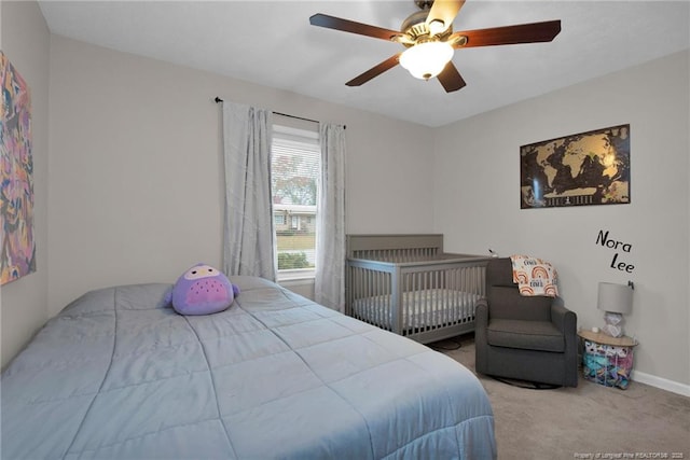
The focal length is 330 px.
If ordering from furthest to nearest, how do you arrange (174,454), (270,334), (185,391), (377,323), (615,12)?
(377,323)
(615,12)
(270,334)
(185,391)
(174,454)

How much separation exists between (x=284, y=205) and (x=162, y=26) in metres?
1.63

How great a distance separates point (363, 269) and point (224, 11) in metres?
2.34

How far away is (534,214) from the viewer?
323cm

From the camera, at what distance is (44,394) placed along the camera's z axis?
3.14 feet

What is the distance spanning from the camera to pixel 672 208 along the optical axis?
2.41 meters

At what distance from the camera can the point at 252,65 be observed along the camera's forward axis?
2.62 m

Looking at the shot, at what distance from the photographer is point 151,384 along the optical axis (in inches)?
41.1

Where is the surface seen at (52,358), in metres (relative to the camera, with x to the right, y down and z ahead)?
(-1.12, 0.49, 1.24)

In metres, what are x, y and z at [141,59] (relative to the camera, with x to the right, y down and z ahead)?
(-1.55, -1.30, 2.49)

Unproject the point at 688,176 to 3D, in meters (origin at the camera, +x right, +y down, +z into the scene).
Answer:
(2.47, -0.39, 2.34)

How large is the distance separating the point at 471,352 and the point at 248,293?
219 centimetres

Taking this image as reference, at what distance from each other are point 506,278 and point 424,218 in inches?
55.6

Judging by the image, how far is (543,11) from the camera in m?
1.90

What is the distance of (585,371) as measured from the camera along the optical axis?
2590mm

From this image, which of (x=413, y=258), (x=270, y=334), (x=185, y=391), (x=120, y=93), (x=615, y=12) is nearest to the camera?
(x=185, y=391)

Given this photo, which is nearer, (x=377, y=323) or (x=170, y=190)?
(x=170, y=190)

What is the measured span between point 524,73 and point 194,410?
3195 mm

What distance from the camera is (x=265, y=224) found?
9.52 ft

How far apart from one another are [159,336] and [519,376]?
2427 millimetres

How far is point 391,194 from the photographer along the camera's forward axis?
3.88 meters

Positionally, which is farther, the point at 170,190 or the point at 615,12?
the point at 170,190
